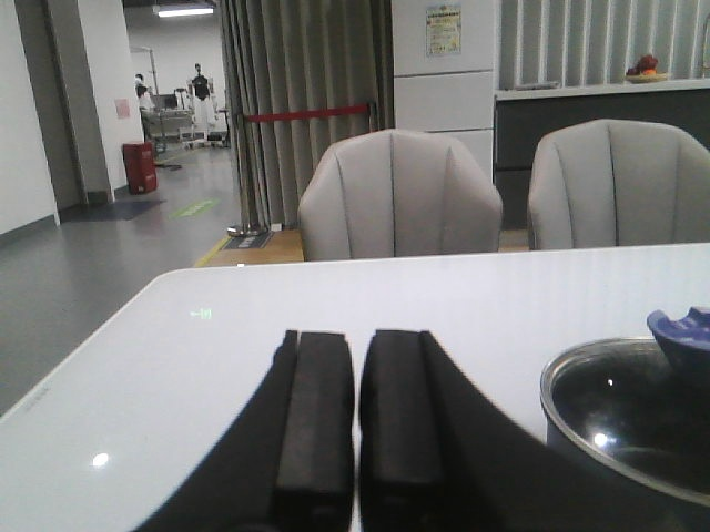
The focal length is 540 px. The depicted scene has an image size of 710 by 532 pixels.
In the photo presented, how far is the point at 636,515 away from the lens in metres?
0.060

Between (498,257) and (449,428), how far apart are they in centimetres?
83.2

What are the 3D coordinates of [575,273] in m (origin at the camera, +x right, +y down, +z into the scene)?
(0.317, 0.046, 0.789)

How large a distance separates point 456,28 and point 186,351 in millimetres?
2715

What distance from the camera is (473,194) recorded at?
1260 millimetres

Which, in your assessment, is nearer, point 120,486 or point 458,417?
point 458,417

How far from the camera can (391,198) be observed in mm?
1359

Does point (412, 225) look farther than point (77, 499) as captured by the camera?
Yes

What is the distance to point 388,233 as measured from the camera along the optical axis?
135.9cm

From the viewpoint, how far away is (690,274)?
2.505 ft

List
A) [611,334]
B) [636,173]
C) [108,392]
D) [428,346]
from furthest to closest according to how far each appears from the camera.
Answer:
[636,173], [611,334], [108,392], [428,346]

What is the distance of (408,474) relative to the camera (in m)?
0.076

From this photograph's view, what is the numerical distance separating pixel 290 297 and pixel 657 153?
0.987 m

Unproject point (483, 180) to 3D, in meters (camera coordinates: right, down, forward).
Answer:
(0.296, -0.143, 1.266)

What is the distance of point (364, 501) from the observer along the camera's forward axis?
0.079 metres

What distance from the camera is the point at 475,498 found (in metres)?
0.065

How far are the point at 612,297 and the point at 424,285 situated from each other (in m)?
0.243

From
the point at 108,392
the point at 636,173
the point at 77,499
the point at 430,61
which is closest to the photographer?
the point at 77,499

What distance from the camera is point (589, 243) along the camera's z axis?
1.299 m

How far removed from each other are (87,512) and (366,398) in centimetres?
38.4

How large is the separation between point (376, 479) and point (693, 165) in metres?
1.393

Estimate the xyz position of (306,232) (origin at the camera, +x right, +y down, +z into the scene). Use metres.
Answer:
(-0.114, -0.021, 1.257)

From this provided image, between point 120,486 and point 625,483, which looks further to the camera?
point 120,486
